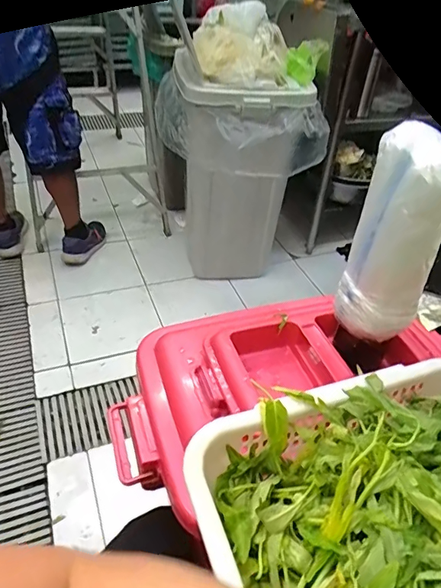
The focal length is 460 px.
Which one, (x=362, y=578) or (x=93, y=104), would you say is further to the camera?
(x=93, y=104)

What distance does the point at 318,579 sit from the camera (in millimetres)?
349

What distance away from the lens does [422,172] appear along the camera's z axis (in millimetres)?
446

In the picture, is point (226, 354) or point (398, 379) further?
point (226, 354)

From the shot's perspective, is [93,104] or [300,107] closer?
[300,107]

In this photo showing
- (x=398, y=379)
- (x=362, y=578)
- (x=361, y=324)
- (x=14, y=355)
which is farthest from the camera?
(x=14, y=355)

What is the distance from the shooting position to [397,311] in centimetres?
54.0

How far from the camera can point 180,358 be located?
63.8 centimetres

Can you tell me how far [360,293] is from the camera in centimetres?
54.9

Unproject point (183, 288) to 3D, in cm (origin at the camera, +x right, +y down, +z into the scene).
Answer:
(-13.2, -2.0, 165.1)

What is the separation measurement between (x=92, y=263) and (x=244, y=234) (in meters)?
0.603

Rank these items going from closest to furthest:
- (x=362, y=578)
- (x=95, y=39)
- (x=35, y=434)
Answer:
(x=362, y=578)
(x=35, y=434)
(x=95, y=39)

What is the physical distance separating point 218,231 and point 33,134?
0.630m

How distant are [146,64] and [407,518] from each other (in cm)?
159.5

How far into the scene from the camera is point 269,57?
1254 mm

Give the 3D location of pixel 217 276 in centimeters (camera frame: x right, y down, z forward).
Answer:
(-1.2, -6.1, 164.8)

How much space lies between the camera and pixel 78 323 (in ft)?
4.779

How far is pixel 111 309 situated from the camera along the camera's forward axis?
1.520m

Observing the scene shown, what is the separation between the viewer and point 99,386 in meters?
1.296

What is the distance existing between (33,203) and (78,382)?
28.44 inches

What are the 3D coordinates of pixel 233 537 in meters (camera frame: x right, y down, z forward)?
(0.011, 0.201, 0.382)

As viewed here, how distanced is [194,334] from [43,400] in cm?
77.6

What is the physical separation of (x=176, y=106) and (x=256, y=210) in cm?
39.7
